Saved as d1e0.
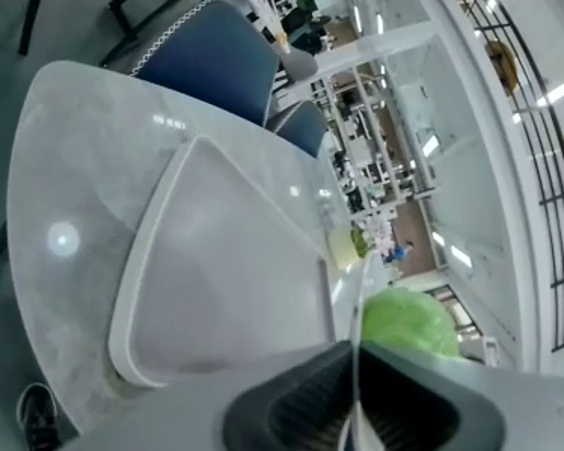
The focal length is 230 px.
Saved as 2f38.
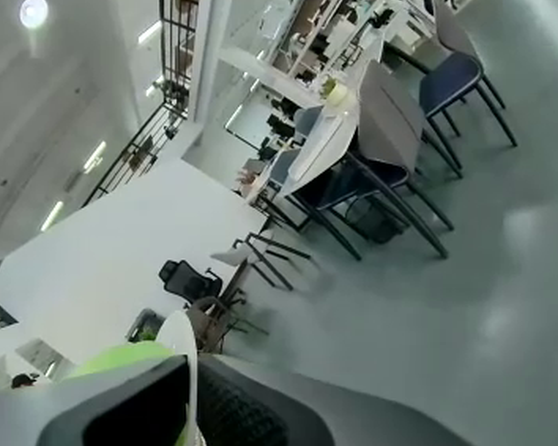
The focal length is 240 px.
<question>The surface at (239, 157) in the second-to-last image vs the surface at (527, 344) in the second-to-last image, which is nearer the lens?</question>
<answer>the surface at (239, 157) in the second-to-last image</answer>
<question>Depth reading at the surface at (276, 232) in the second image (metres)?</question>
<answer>3.79 m</answer>
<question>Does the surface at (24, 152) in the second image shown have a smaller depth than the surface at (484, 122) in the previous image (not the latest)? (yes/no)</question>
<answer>no</answer>
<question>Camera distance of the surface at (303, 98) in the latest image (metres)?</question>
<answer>3.99 m</answer>
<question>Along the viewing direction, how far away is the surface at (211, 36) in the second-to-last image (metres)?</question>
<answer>0.34 m</answer>
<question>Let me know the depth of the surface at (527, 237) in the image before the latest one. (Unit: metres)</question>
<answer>1.78 m</answer>
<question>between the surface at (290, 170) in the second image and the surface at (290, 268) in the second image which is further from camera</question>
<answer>the surface at (290, 268) in the second image</answer>
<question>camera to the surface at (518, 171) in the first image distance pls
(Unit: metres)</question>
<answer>1.70 m</answer>
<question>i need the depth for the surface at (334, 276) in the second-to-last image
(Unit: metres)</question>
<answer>0.64 m</answer>
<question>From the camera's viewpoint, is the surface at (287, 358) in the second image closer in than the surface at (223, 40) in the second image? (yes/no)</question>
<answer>yes</answer>
